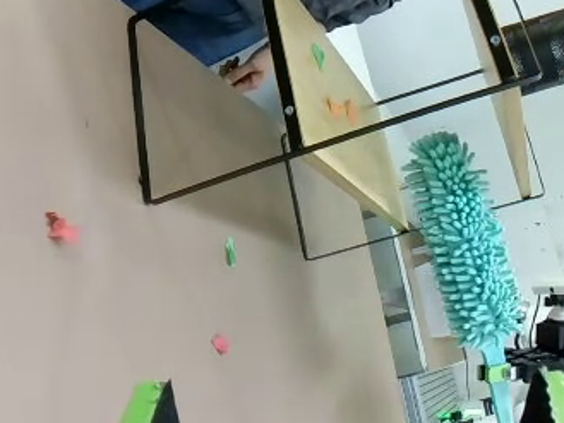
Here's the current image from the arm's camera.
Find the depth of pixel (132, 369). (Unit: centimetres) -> 47
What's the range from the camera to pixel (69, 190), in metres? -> 0.47
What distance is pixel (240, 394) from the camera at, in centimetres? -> 62
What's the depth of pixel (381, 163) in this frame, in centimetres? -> 78
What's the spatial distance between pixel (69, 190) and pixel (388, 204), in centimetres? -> 41
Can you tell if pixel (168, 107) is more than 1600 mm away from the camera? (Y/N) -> N
